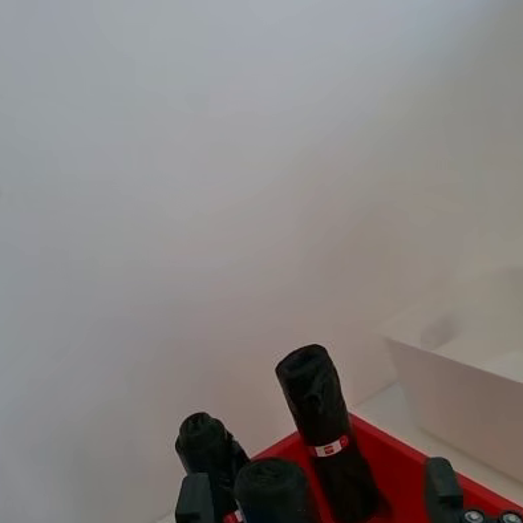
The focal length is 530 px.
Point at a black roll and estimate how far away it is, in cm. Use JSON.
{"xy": [307, 372], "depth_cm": 39.5}
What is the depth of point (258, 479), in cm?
28.4
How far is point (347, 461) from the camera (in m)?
0.423
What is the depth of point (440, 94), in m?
0.610
